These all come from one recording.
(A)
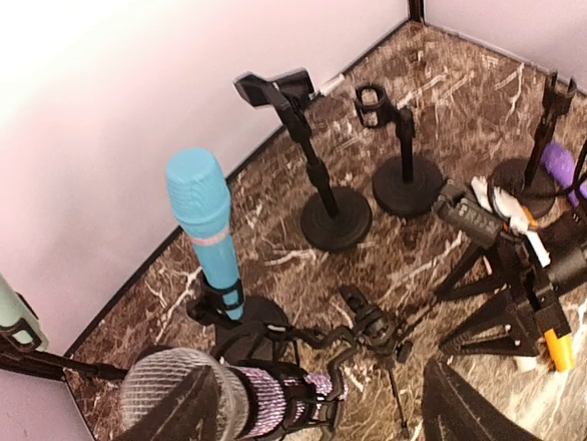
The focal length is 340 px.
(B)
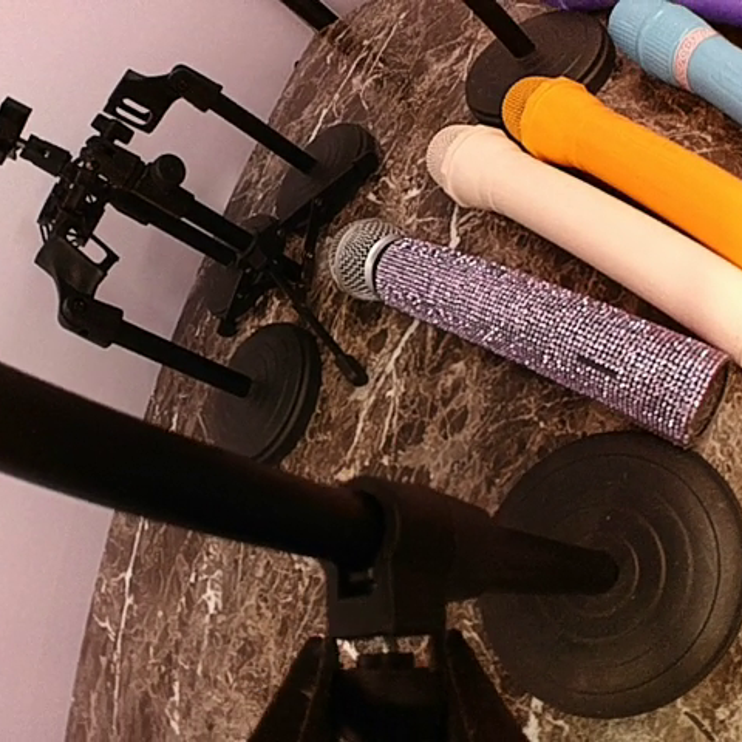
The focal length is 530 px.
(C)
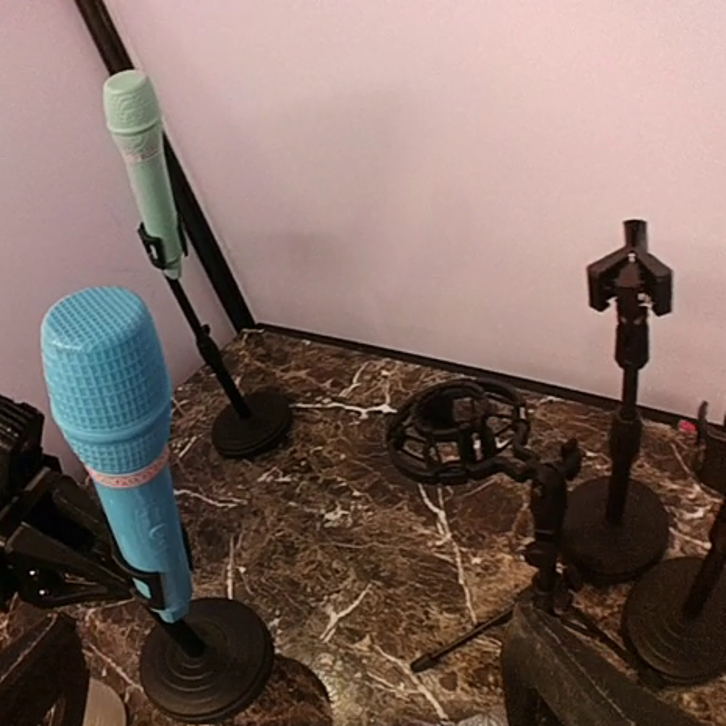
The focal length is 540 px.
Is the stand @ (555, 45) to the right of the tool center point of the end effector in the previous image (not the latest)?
yes

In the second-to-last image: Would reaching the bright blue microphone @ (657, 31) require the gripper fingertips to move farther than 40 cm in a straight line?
no

